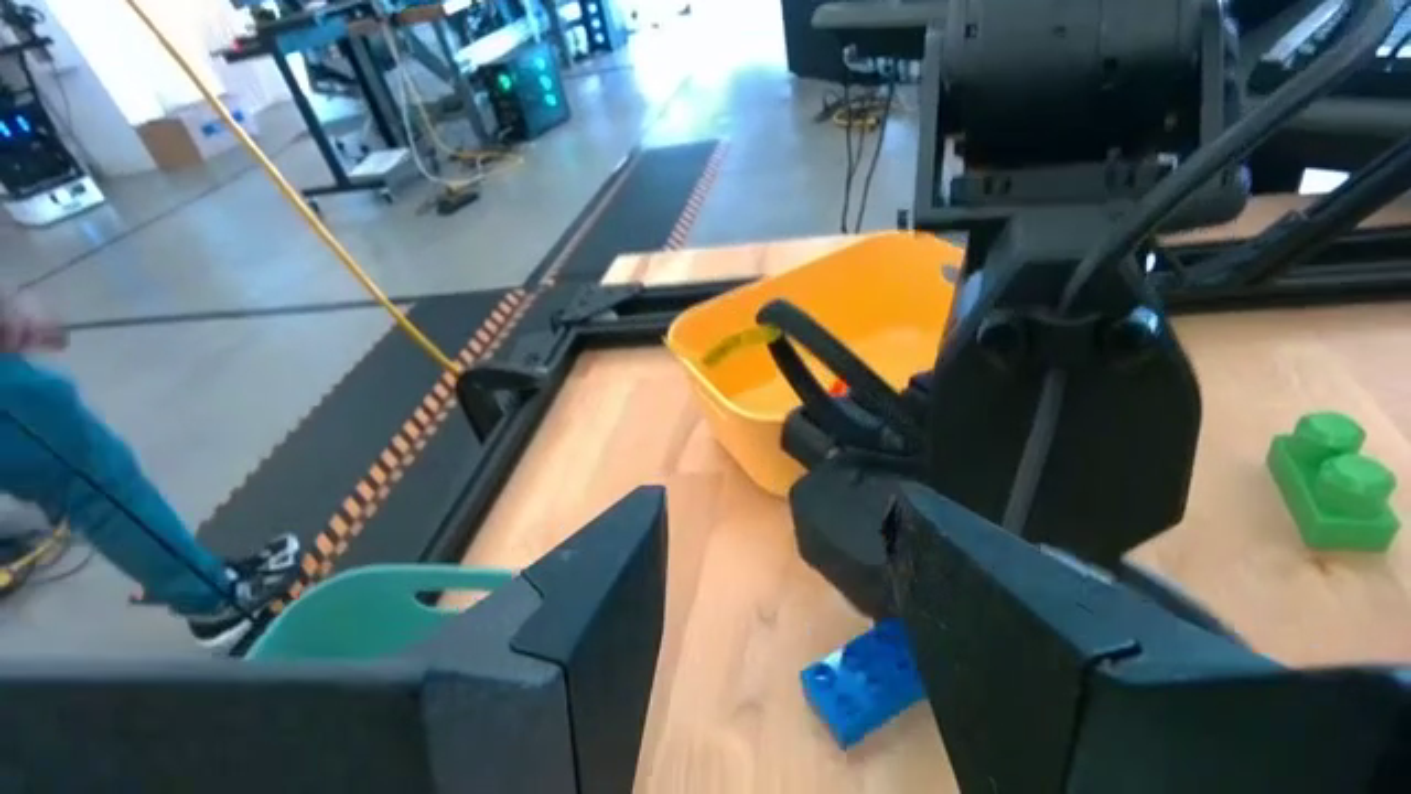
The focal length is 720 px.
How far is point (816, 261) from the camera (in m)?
0.50
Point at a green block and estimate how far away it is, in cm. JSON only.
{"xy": [1334, 484], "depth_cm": 32.8}
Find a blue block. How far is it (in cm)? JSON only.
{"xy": [865, 687], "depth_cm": 30.8}
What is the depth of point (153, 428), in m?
2.40
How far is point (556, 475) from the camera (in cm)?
49.6
